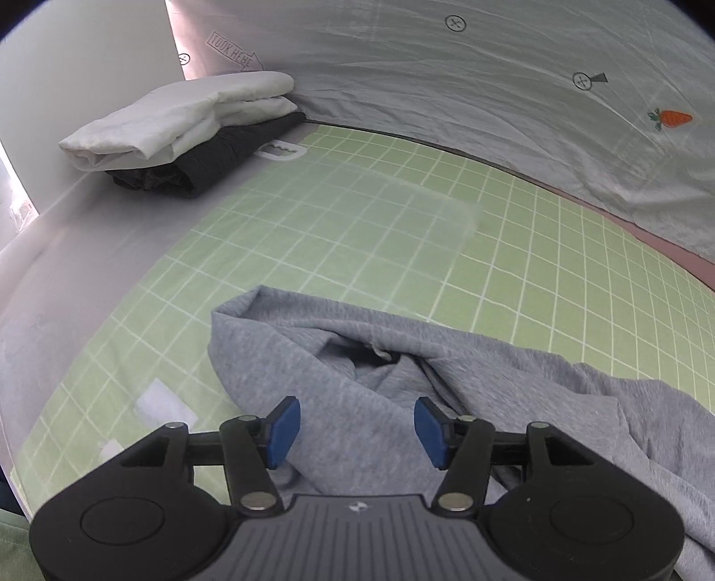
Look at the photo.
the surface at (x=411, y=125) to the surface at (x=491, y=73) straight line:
161 mm
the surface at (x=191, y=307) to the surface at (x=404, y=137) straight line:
421 mm
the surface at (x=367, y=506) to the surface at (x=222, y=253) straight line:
332 mm
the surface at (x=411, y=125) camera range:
465 mm
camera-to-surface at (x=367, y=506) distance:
62 mm
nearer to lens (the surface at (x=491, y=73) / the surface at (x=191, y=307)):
The surface at (x=191, y=307)
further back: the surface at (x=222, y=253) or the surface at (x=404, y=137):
The surface at (x=404, y=137)
